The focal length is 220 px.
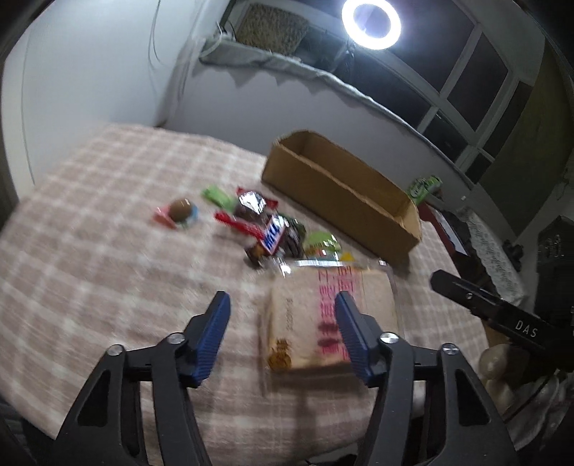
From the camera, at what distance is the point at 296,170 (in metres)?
0.291

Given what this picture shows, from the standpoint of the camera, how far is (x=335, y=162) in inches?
16.61

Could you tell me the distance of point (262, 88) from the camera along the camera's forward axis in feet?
2.056

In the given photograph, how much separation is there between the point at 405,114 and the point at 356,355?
1.900 metres

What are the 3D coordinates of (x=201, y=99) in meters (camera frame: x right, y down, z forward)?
(-0.288, -0.491, 0.626)

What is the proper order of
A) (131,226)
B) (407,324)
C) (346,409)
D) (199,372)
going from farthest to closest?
1. (407,324)
2. (131,226)
3. (346,409)
4. (199,372)

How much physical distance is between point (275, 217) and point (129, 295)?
0.173m

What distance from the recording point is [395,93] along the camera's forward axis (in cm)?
123.3

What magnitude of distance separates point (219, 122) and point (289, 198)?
1.883 feet

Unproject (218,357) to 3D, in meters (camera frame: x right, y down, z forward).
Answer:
(-0.048, 0.089, 0.142)

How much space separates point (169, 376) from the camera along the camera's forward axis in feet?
0.176

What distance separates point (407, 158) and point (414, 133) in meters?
0.125

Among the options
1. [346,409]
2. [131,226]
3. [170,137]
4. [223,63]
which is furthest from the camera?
[223,63]

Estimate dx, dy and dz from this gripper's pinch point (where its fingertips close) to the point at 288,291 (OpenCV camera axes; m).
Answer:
(0.004, 0.003, 0.022)

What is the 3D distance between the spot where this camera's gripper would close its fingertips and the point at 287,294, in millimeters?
22

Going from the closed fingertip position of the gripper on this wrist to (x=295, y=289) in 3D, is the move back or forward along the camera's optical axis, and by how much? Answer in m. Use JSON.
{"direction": "forward", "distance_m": 0.023}

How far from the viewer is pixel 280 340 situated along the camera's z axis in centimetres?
13.6

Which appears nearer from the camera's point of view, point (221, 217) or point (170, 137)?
point (221, 217)

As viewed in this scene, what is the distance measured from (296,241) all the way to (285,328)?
109 millimetres

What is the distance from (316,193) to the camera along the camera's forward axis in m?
0.298

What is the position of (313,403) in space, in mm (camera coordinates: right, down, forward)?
(24, 132, 141)

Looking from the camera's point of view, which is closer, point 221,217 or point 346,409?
point 346,409

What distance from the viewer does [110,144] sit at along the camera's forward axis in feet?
0.819

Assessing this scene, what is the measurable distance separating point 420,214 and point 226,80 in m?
0.976

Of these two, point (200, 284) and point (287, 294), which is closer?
point (287, 294)

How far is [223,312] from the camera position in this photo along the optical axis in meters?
0.101

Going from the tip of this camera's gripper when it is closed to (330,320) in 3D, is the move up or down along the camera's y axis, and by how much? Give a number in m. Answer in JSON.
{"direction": "down", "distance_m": 0.024}
